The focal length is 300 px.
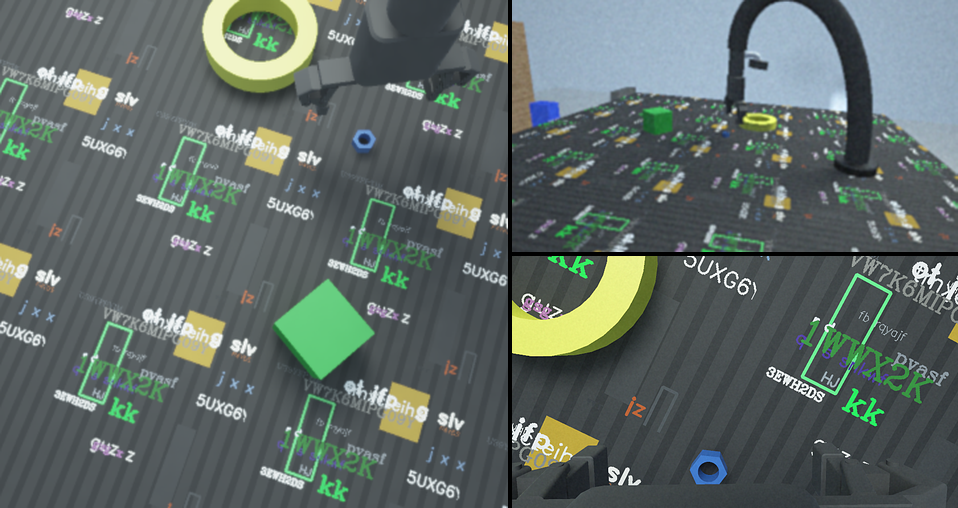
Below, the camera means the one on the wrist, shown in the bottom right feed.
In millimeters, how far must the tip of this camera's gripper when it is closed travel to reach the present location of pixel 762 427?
59

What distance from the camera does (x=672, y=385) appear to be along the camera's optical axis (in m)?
0.183

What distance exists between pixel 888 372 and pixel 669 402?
13.4cm

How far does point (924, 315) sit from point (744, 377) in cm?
11.3

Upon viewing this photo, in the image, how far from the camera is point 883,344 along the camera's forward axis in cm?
18.2

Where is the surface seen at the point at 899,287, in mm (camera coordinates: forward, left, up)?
(178, -97, 55)

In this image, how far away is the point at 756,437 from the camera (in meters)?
0.187

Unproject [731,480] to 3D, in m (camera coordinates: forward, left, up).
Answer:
(0.190, 0.002, -0.062)

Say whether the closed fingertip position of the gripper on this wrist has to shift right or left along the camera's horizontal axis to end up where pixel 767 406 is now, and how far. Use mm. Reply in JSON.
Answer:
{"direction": "right", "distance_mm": 31}

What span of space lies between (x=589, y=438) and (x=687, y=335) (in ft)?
0.288

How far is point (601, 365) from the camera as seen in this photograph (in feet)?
0.597

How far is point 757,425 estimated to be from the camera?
0.186 meters

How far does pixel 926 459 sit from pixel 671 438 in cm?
16.0

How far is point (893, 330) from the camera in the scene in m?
0.181

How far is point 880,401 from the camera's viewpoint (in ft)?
0.608

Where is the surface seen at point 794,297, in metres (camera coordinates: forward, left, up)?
(0.178, -0.035, 0.050)

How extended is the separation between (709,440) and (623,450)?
53 mm

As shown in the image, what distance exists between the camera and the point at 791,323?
0.590 ft

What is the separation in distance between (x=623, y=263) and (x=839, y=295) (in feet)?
0.396

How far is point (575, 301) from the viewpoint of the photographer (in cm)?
17.8

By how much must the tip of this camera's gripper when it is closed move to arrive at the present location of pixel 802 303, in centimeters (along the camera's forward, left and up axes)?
(4.3, -5.1, 8.4)
